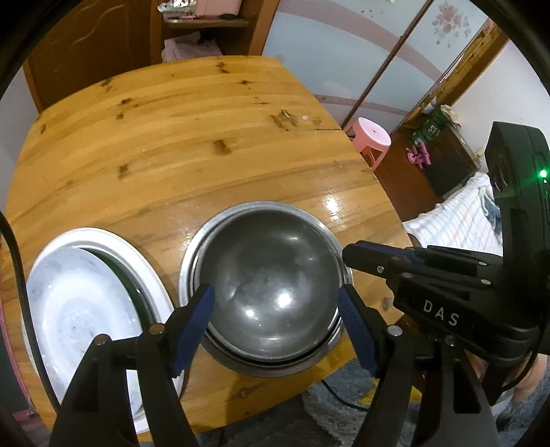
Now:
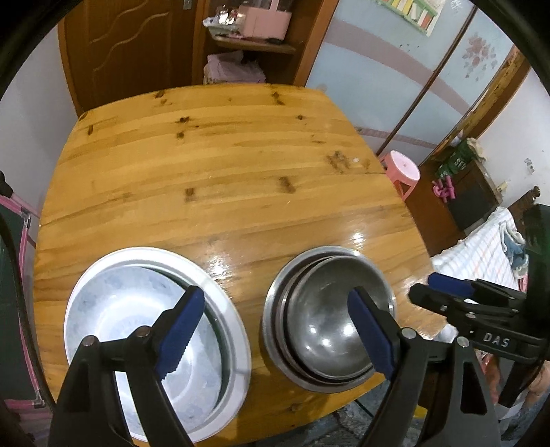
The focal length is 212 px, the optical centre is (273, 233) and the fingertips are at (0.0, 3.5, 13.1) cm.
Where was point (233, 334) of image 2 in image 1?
[159, 309]
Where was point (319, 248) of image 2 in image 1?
[249, 204]
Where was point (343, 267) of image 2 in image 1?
[266, 221]
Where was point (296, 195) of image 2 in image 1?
[232, 156]
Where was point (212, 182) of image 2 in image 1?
[145, 155]
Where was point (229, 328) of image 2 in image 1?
[154, 302]
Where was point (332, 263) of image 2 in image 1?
[251, 217]
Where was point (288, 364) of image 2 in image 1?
[209, 342]
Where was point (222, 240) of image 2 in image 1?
[153, 211]
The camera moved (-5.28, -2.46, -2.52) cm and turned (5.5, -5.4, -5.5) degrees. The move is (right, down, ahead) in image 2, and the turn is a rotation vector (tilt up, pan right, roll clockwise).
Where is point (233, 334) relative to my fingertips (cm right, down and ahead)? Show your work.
In image 1: (159, 309)
Lens distortion: too large to triangulate
Depth by eye: about 19.0 cm
Right of the camera: about -4.0 cm
Down from the camera: about 10.0 cm
From the fingertips = (right, down, depth) - fingertips = (-4.0, 10.0, 19.0) - (0.0, 3.5, 13.1) = (-4.0, 6.5, 5.9) cm
Is that point where the fingertips would close? no
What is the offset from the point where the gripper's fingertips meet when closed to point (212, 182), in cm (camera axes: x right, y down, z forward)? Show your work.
In image 1: (145, 155)
Lens distortion: too large to triangulate
Depth by eye: about 28.3 cm
Right of the camera: about -8.6 cm
Down from the camera: about -7.2 cm
From the fingertips = (right, down, depth) - fingertips = (-8.6, -7.2, 28.3) - (0.0, 3.5, 13.1) = (-8.6, -10.7, 15.2) cm
Is that point where the fingertips would close? no
